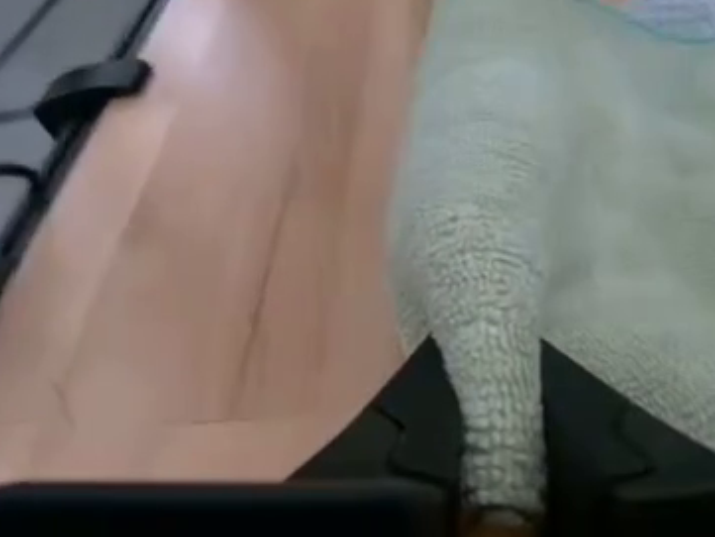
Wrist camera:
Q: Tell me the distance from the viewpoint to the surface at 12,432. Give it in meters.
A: 0.215 meters, roughly.
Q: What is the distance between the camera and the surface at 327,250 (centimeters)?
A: 22.9 centimeters from the camera.
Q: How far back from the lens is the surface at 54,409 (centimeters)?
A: The depth is 21.7 centimeters.
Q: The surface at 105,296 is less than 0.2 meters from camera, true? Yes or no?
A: no
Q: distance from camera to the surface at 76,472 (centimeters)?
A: About 19.9 centimeters.
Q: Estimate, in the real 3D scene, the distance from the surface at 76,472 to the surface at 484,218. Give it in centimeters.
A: approx 15.6 centimeters
